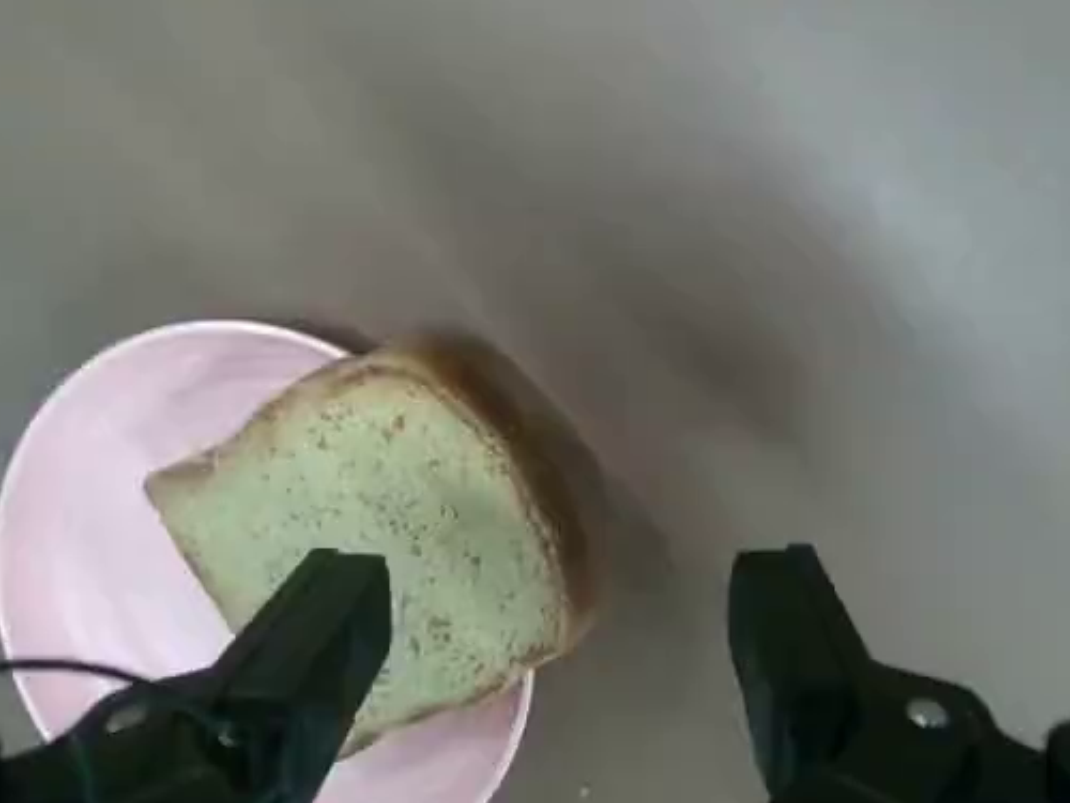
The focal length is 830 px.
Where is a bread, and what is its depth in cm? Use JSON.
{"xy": [420, 455], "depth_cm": 23.1}
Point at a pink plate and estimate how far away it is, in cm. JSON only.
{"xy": [95, 583], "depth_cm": 29.9}
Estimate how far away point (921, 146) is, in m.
0.245
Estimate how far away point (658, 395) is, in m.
0.269
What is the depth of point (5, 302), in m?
0.310
